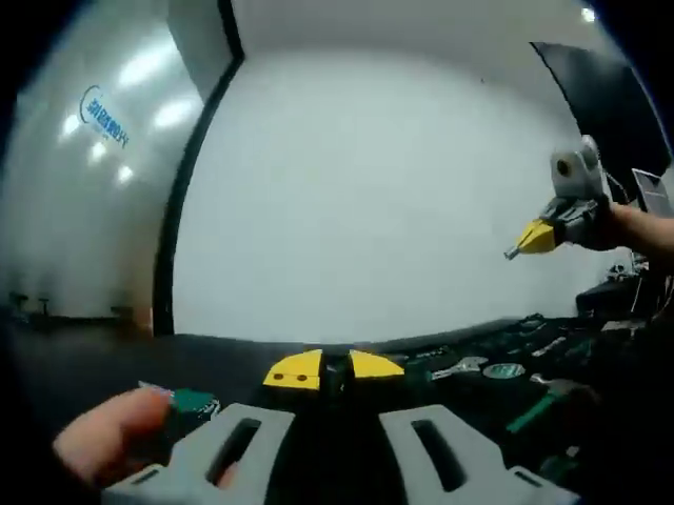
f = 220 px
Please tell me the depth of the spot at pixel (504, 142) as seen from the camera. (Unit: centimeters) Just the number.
71.1
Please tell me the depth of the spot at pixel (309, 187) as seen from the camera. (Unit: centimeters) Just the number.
65.3
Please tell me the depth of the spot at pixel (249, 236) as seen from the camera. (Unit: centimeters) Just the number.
63.3
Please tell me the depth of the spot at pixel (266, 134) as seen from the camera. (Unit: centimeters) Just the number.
66.5
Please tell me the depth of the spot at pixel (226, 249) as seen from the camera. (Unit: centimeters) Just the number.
62.6
